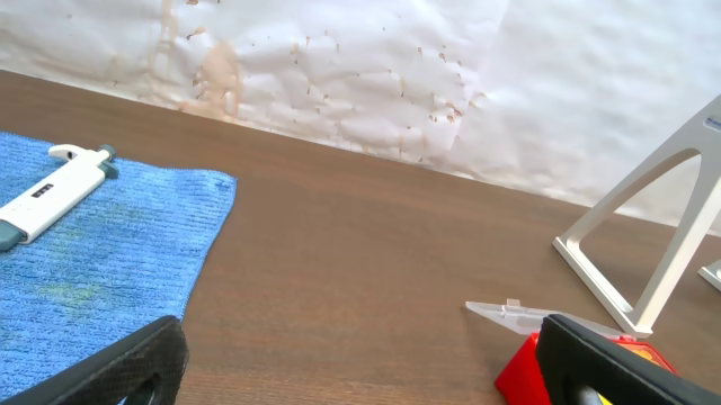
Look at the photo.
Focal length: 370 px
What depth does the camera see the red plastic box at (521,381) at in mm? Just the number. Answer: 277
